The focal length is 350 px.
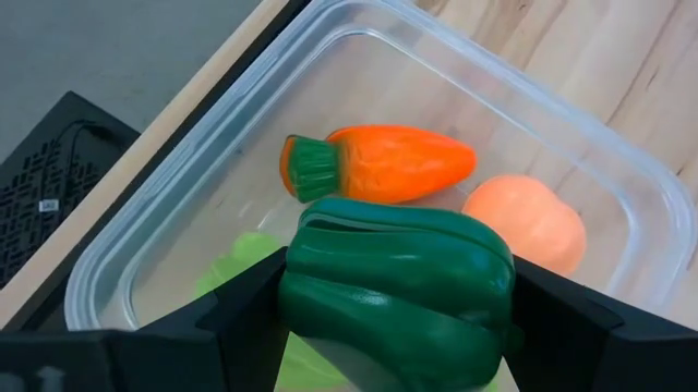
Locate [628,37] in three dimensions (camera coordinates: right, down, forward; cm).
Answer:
(17.7, -10.4, 22.3)

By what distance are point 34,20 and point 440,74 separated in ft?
5.019

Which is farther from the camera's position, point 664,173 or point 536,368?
point 664,173

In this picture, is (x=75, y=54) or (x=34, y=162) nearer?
(x=34, y=162)

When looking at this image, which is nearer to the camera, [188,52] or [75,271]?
[75,271]

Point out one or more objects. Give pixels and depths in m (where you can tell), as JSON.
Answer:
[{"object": "dark green toy pepper", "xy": [398, 277], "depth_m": 0.075}, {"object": "clear tupperware", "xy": [218, 186]}]

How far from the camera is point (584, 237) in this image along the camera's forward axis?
0.142m

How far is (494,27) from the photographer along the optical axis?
8.70 inches

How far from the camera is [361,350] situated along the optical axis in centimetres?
7.4

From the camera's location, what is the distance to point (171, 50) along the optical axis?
1132mm

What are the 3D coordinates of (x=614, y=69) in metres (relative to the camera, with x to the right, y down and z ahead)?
(0.163, -0.082, 0.218)

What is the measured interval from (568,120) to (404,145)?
0.210 ft

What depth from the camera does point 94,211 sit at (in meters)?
0.181

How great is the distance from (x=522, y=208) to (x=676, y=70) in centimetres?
17.6

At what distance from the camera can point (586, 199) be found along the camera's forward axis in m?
0.198

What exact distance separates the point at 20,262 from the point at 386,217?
554 mm

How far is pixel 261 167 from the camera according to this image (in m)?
0.193

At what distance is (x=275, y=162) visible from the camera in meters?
0.195
